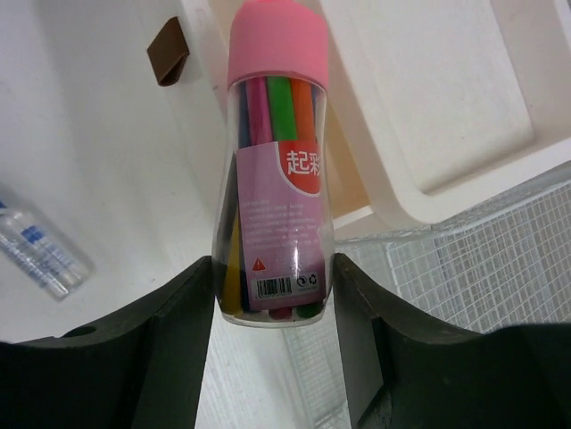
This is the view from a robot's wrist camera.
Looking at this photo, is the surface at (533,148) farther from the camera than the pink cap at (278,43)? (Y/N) Y
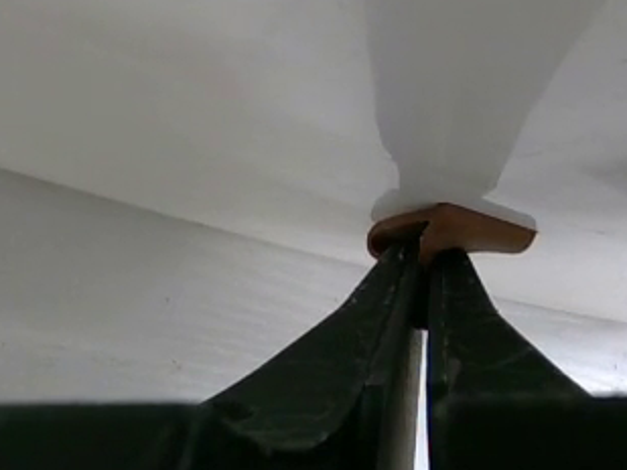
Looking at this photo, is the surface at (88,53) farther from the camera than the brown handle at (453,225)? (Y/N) N
